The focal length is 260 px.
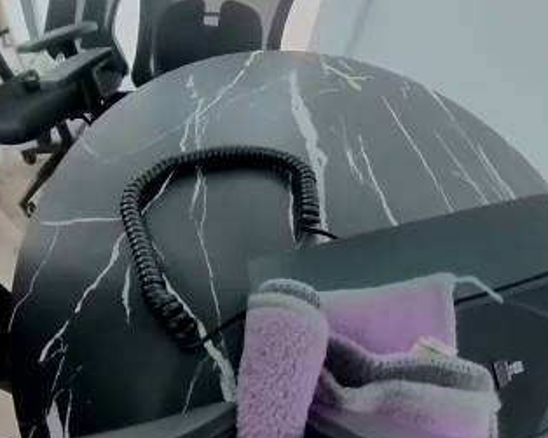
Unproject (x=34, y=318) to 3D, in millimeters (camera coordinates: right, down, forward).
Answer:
(-145, 52, 117)

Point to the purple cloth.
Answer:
(377, 339)

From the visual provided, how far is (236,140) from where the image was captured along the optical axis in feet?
0.808

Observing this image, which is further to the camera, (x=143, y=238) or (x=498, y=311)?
(x=143, y=238)

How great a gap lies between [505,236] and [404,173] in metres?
0.165

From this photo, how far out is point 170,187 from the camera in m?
0.196

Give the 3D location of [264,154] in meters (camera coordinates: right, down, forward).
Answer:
(-0.008, -0.054, 0.224)

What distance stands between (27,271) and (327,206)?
0.225m

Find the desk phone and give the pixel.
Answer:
(545, 301)

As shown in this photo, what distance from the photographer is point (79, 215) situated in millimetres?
167

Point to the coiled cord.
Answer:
(143,250)

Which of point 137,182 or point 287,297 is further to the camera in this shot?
point 137,182

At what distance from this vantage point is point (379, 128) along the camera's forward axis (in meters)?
0.320

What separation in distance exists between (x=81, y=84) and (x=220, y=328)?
29.39 inches

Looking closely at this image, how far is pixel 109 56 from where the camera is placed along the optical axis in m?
0.599

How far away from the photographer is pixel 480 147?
381 millimetres

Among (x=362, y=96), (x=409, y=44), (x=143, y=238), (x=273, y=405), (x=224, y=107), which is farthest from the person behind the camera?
(x=409, y=44)

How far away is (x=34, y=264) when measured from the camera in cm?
13.8

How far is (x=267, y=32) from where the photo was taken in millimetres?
745

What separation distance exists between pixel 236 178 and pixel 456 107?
51.6 cm
